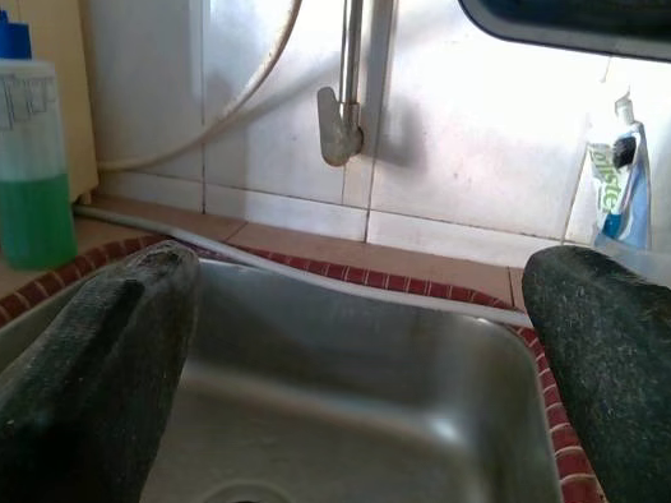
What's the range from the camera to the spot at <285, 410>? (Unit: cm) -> 52.0 cm
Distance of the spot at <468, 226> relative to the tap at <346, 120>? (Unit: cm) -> 16.8 cm
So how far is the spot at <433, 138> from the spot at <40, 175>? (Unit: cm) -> 34.9 cm
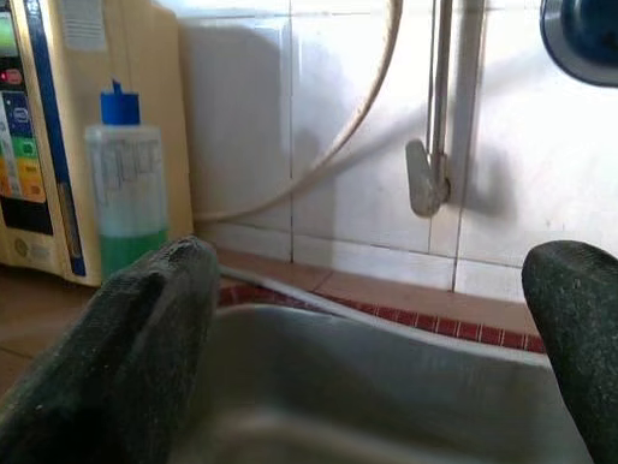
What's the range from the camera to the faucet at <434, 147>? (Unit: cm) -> 43.5 cm
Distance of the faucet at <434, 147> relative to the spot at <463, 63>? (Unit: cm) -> 8.3 cm
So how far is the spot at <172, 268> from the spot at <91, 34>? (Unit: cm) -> 40.7 cm
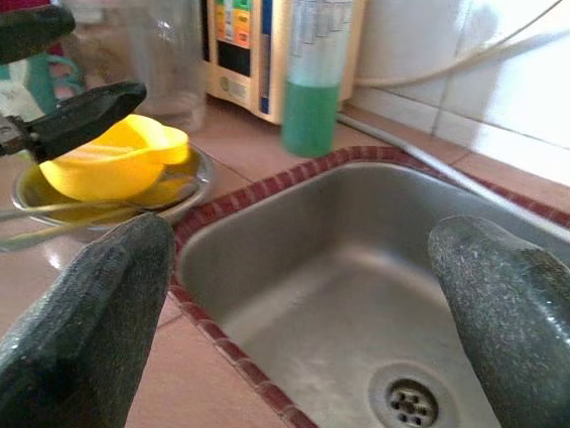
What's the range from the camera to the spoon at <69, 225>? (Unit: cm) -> 29.2 cm
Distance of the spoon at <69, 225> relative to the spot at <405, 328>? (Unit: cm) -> 36.7 cm
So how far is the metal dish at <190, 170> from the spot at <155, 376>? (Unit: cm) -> 18.8 cm
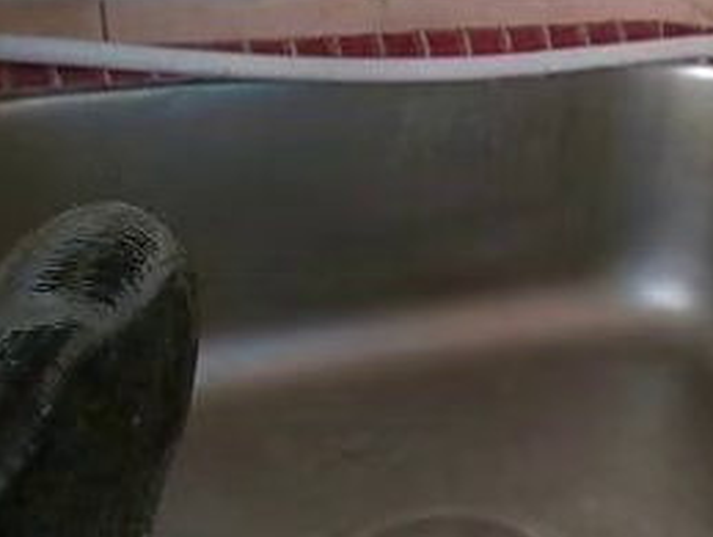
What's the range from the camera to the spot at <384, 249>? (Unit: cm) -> 50.7 cm
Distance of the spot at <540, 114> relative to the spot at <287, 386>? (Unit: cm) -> 16.9 cm
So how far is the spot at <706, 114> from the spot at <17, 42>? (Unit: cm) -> 29.6 cm
